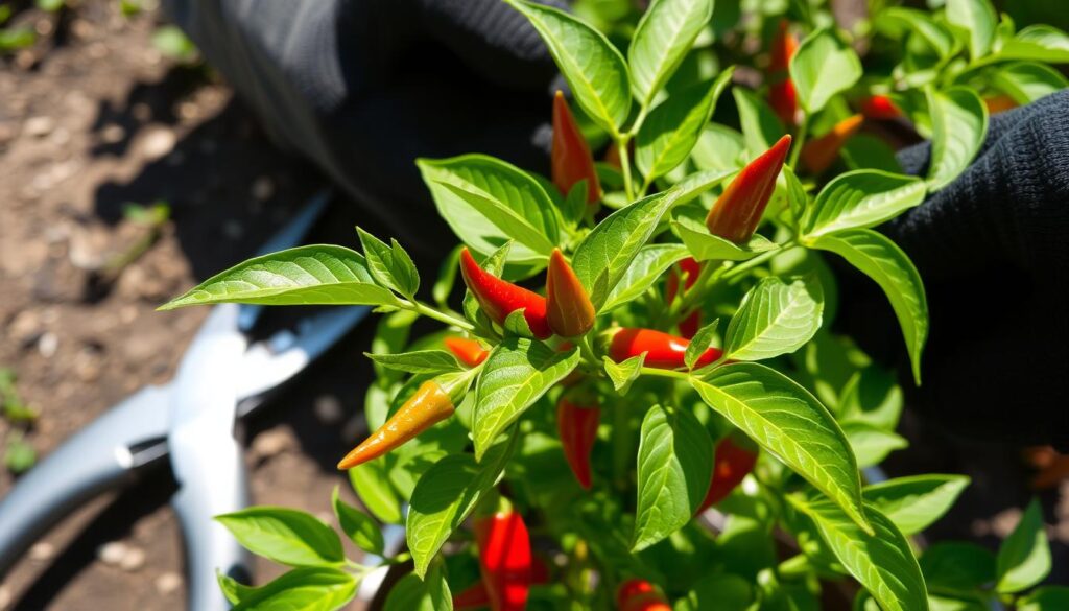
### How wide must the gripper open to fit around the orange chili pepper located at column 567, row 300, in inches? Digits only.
0.5

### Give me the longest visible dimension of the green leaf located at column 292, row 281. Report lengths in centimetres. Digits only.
7.3

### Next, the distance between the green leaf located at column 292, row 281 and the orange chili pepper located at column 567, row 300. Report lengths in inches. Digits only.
3.5

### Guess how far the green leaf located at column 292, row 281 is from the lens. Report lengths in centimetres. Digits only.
39.1

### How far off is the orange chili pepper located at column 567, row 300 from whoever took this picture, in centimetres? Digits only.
37.8

